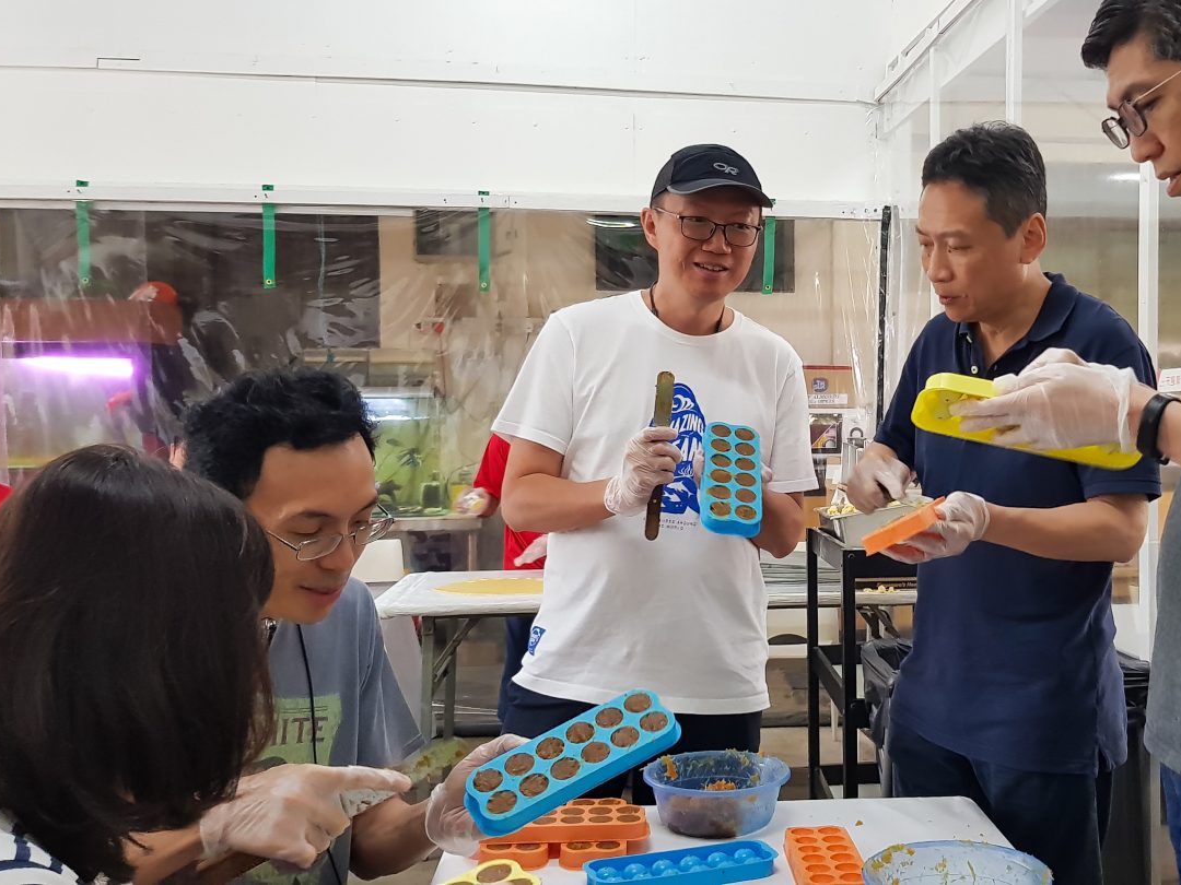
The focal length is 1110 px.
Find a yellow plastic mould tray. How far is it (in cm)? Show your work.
Pixel: (982, 391)
Edge pixels: (918, 394), (1132, 467)
Span in pixels = sqrt((1132 - 918)**2 + (467 - 394)**2) = 226 px
True span ~ 26.0 cm
Distance from the camera = focal length * true span / span in pixels = 1110 * 26.0 / 226 = 127.7 cm
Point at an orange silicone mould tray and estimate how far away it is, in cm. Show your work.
Pixel: (585, 824)
Edge pixels: (491, 839), (646, 816)
Span in pixels = sqrt((646 - 491)**2 + (839 - 816)**2) = 157 px
True span ~ 19.1 cm
Distance from the camera = focal length * true span / span in pixels = 1110 * 19.1 / 157 = 135.0 cm
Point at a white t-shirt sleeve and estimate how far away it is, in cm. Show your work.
Pixel: (542, 391)
Edge pixels: (531, 441), (559, 315)
Span in pixels = sqrt((559 - 531)**2 + (441 - 315)**2) = 129 px
True span ~ 20.5 cm
Distance from the camera = focal length * true span / span in pixels = 1110 * 20.5 / 129 = 176.4 cm
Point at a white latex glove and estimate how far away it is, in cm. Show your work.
Pixel: (289, 811)
Edge pixels: (201, 839), (407, 778)
Span in pixels = sqrt((407 - 201)**2 + (839 - 778)**2) = 215 px
True span ~ 21.6 cm
Distance from the camera = focal length * true span / span in pixels = 1110 * 21.6 / 215 = 111.5 cm
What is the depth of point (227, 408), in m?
1.283
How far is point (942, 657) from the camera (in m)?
1.493
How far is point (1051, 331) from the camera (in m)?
1.485
